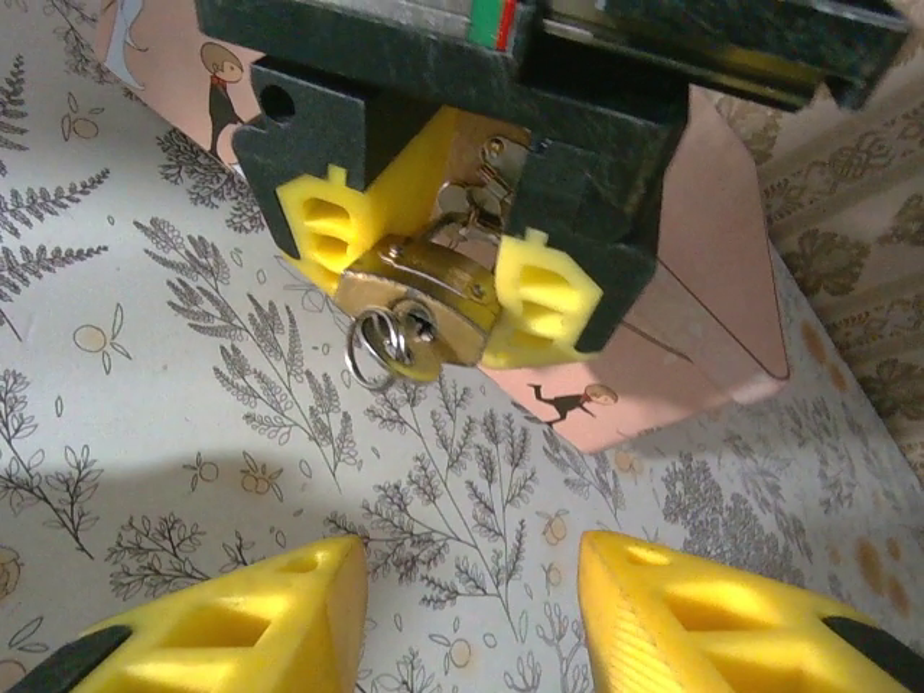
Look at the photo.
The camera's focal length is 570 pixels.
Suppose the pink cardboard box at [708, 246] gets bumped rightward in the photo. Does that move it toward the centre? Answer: No
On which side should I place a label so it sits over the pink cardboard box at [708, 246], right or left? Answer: Right
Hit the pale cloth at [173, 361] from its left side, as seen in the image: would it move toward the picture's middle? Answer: Yes
